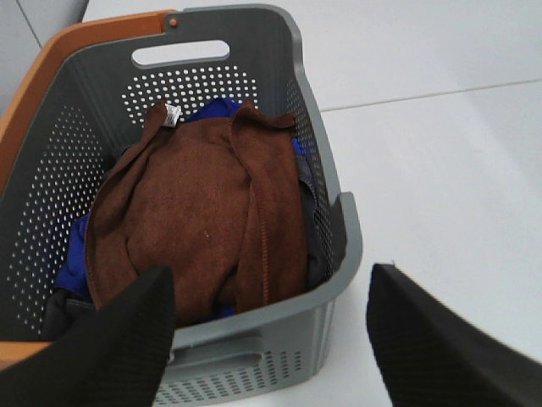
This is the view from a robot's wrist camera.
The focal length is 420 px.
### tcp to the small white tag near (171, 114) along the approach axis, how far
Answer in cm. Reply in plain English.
Depth-wise, along the approach, the small white tag near (171, 114) lies in front of the fingers by 41.4 centimeters.

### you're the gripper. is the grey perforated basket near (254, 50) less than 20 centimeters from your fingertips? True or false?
false

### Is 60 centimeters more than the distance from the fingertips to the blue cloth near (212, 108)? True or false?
true

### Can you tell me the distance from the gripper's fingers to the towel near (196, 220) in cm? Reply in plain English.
The towel near (196, 220) sits 23.4 centimeters from the gripper's fingertips.

